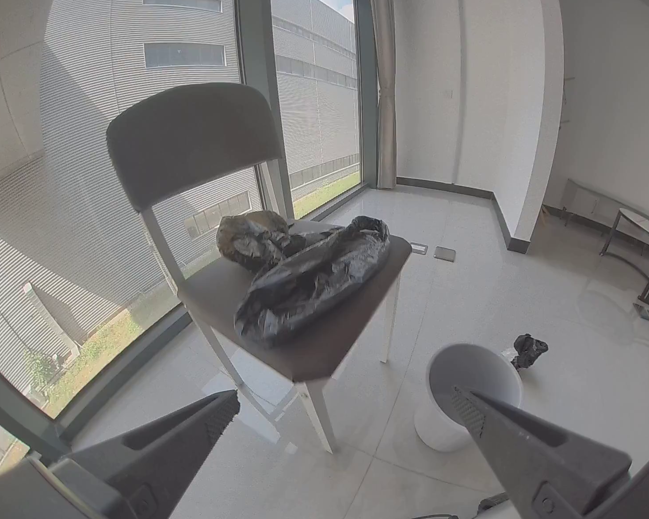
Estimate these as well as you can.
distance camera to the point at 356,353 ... 75 cm.
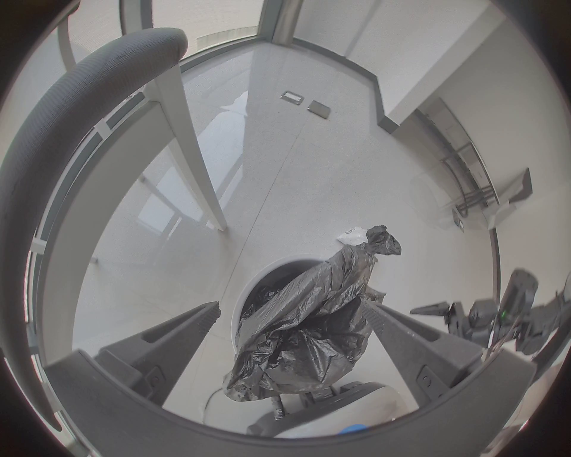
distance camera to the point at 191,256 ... 41 cm.
